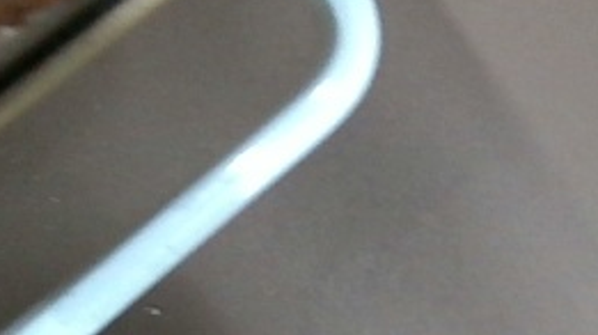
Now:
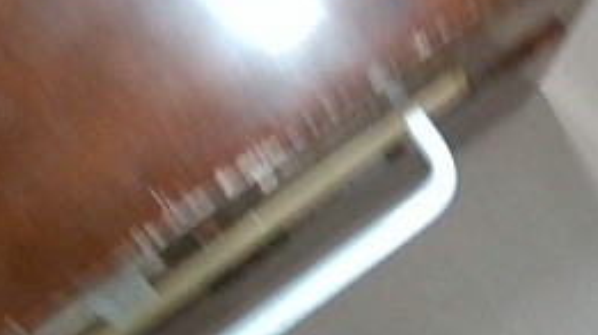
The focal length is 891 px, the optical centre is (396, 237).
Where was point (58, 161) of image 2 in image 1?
out of view
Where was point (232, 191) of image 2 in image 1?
moved
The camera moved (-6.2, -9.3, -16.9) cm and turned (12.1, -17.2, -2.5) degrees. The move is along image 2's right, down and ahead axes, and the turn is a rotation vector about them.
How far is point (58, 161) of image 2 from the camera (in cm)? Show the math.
Match in image 1: out of view, so can't triangulate
Depth by eye ≈ 25.1 cm
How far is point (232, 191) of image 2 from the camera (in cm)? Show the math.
Match in image 1: it moved, so can't triangulate
Depth by eye ≈ 25.3 cm
